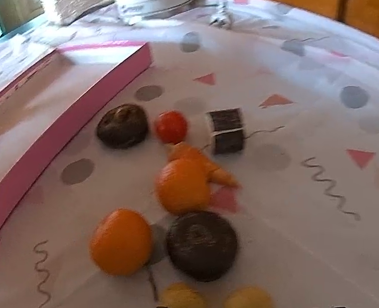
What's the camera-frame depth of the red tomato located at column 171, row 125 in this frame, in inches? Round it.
10 in
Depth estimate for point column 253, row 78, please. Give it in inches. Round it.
13 in
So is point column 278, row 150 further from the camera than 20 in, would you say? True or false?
false
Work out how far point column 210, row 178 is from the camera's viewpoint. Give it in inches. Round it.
9 in
